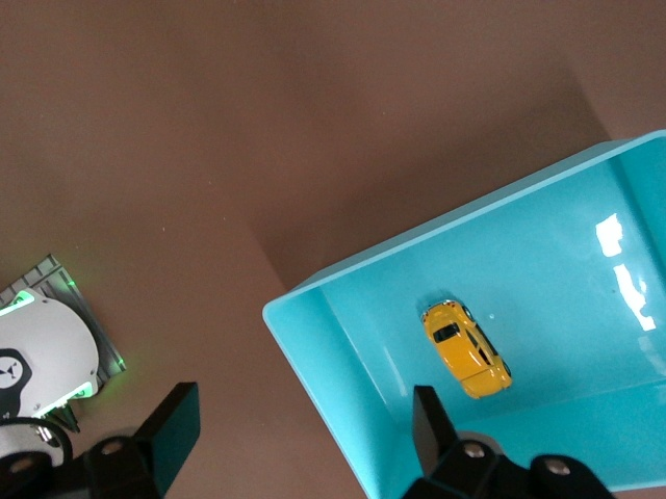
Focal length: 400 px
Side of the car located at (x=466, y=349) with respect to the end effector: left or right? right
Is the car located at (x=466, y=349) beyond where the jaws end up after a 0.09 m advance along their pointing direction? yes
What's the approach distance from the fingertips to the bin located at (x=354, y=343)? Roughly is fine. 28 cm
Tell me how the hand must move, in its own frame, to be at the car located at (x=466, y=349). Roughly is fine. right by 13 cm, down by 6 cm and forward by 20 cm
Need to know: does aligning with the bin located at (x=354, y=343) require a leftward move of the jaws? no
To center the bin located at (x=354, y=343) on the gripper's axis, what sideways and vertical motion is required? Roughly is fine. right by 3 cm and down by 8 cm
